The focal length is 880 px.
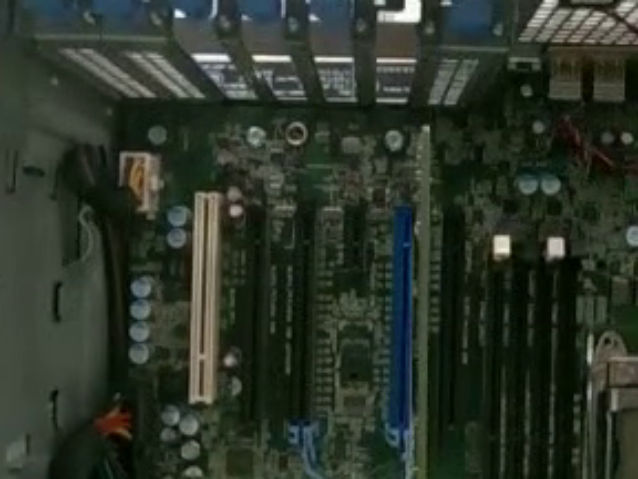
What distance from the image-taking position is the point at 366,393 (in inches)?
14.39

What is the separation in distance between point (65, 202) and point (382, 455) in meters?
0.16

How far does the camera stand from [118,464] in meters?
0.34

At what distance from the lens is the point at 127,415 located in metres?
0.35

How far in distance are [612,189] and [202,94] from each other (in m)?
0.17

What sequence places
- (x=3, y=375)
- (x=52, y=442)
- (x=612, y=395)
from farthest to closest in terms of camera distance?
1. (x=612, y=395)
2. (x=52, y=442)
3. (x=3, y=375)

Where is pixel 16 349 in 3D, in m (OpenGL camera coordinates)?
(-0.095, -0.035, -0.281)

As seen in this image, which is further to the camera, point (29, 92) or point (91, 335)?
point (91, 335)

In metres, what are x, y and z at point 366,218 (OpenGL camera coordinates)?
(0.020, 0.009, -0.363)

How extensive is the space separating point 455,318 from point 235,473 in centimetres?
11.3

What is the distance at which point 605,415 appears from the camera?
35.2cm

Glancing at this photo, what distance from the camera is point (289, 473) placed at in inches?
14.43

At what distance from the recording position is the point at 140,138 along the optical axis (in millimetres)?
374

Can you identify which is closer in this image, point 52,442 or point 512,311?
point 52,442

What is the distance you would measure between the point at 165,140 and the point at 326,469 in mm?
154

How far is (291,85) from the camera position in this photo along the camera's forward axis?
33.5 cm

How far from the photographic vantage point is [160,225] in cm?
37.2

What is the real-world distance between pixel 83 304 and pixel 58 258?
3.3 cm

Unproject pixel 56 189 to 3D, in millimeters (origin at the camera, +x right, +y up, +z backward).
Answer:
(-91, 17, -312)

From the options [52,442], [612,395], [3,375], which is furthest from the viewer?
[612,395]

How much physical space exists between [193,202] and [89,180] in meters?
0.07

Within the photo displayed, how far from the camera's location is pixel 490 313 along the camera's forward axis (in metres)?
0.36
